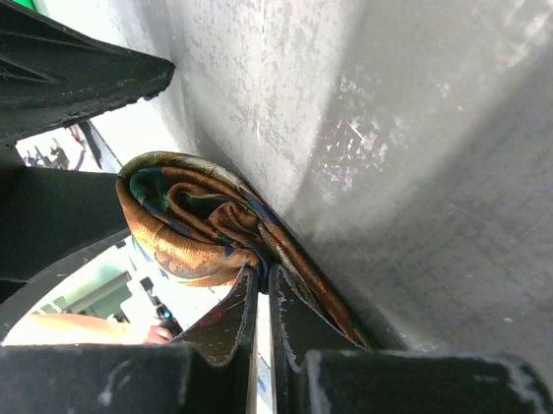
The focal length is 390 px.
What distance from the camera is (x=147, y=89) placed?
5.28 inches

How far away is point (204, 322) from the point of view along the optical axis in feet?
0.289

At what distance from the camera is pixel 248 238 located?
0.439ft

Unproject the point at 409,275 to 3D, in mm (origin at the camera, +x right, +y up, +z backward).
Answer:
(31, -16, -89)

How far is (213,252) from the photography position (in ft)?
0.423

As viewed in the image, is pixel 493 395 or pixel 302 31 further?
pixel 302 31

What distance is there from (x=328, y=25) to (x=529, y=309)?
62 mm

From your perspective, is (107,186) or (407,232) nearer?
(407,232)

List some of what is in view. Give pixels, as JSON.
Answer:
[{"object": "tie", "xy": [193, 230]}]

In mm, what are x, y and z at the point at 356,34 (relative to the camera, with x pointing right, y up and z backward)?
(14, 29, -67)

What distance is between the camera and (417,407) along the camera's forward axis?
31mm

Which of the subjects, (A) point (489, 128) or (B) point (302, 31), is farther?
(B) point (302, 31)

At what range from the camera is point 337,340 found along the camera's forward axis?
0.079 m

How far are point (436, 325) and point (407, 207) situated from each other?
0.033 m

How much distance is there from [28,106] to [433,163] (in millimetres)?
112

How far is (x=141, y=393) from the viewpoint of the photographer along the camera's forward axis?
32 mm

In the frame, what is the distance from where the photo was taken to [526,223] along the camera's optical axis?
0.059 m

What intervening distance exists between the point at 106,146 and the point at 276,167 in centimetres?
32.0
